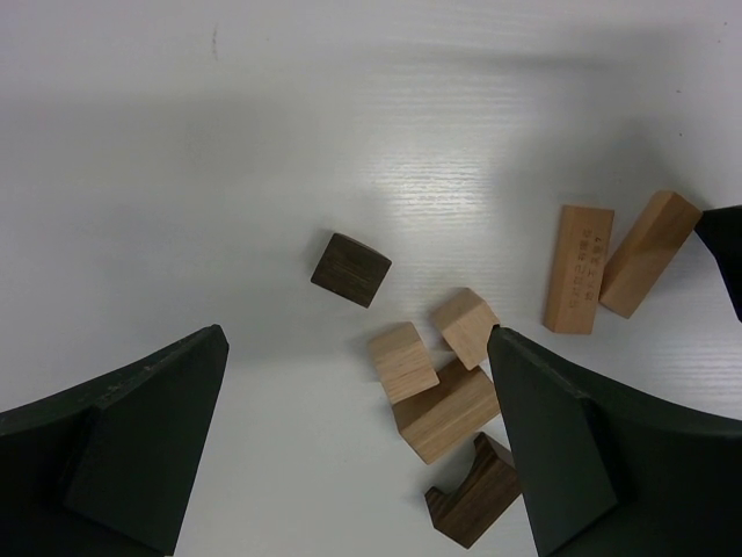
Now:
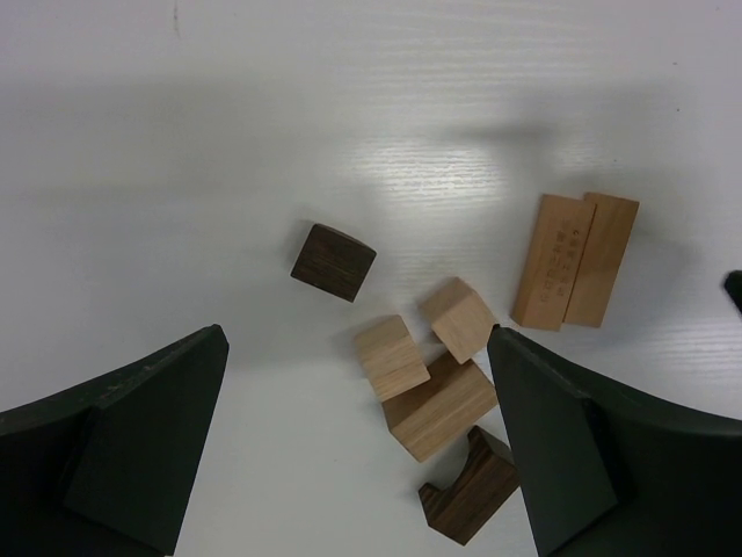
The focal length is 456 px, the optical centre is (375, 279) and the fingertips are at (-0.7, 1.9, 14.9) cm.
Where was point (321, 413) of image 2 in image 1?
[333, 414]
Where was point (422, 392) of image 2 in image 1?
[431, 396]
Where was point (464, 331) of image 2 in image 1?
[473, 339]
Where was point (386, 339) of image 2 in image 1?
[399, 344]
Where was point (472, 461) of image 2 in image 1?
[478, 465]
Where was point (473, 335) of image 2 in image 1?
[481, 343]
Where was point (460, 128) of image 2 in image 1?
[474, 147]
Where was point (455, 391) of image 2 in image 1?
[462, 396]
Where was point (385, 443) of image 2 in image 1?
[394, 445]
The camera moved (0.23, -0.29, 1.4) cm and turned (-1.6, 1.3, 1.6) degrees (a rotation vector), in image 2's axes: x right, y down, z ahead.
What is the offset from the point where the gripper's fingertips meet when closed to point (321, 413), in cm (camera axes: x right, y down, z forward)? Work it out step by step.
Match in image 1: (333, 414)
Lens distortion: small
Without the rotation = (333, 414) rotated by (1.6, -1.3, -1.6) degrees = (327, 402)
Disparity in y = 402 − 413 = -11 px
Pixels from centre = 402 − 279 = 123 px
Depth = (focal length × move down − pixels from centre × move ahead) ÷ disparity = (456 × (-0.29) − 123 × 1.4) ÷ (-11) = (-132.24 − 172.2) ÷ (-11) = -304.44 ÷ (-11) = 27.7 cm
Right of the camera = (x − centre x) × depth ÷ focal length = (321 − 375) × 27.7 ÷ 456 = -3.3 cm
Down from the camera = (y − centre y) × depth ÷ focal length = (413 − 279) × 27.7 ÷ 456 = 8.1 cm
From the fingertips = (right, down, depth) − fingertips = (-3.3, 8.1, 27.7) − (-0.7, 1.9, 14.9) = (-2.6, 6.2, 12.8) cm
If I closed now, would that point be between the fingertips? no
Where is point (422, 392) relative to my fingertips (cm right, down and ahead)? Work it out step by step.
Match in image 1: (431, 396)
Lens distortion: small, but there's too little parallax to triangulate reliably
Depth ≈ 25.3 cm
Right of the camera = (x − centre x) × depth ÷ focal length = (422 − 375) × 25.3 ÷ 456 = 2.6 cm
Down from the camera = (y − centre y) × depth ÷ focal length = (392 − 279) × 25.3 ÷ 456 = 6.3 cm
From the fingertips = (right, down, depth) − fingertips = (2.6, 6.3, 25.3) − (-0.7, 1.9, 14.9) = (3.3, 4.4, 10.4) cm
If I closed now, would that point be between the fingertips? no
